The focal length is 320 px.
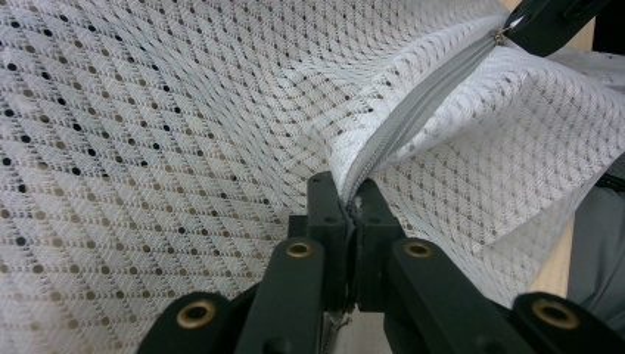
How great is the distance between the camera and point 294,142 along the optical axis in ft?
0.52

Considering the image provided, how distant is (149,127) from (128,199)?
31 millimetres

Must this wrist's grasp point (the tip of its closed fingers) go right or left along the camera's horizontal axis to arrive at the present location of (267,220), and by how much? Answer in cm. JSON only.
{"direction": "left", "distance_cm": 3.0}

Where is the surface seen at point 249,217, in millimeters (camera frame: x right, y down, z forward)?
(-28, 18, 141)

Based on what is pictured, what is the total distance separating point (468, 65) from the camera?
149mm

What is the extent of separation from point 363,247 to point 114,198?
102mm

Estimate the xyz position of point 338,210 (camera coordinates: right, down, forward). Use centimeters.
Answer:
(0.7, 0.9, 8.8)

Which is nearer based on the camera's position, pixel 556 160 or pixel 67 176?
pixel 67 176

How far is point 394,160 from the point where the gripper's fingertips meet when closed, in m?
0.03

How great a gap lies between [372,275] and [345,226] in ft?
0.05

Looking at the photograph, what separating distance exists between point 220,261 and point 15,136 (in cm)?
7.6

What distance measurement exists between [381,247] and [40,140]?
0.11 meters

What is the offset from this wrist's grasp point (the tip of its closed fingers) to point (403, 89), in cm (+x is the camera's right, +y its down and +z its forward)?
(2.5, -4.1, 0.9)

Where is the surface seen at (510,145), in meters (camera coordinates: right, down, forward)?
(0.101, -0.016, 0.162)

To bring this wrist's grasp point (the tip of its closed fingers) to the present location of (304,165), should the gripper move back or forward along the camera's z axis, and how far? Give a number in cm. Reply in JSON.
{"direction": "forward", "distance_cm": 4.2}

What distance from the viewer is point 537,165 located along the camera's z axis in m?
0.16

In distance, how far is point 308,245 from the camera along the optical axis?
0.07m

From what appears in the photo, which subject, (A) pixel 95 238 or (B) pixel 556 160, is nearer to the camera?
(A) pixel 95 238

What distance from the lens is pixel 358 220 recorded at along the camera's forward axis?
0.280ft

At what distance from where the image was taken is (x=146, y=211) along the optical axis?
13.1cm

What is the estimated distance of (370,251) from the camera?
0.264 ft

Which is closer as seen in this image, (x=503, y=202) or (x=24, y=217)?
(x=24, y=217)

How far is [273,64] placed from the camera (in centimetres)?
16.4

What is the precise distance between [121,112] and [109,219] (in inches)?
1.67

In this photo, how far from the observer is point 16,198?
0.11m
